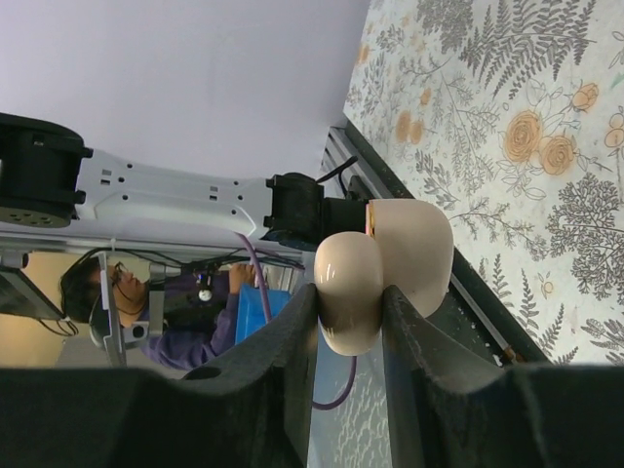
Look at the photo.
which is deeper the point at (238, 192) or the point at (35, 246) point at (35, 246)
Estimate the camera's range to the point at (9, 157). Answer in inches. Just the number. 16.1
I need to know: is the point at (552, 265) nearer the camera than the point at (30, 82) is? Yes.
